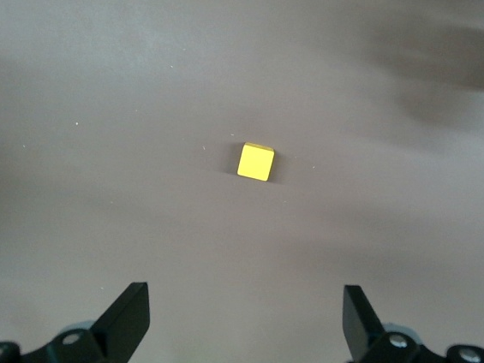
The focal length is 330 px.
Prompt: How far must the fingertips go to be at the yellow cube? (in inches) Reply in plain English.
Response: The fingertips are 14.8 in from the yellow cube.

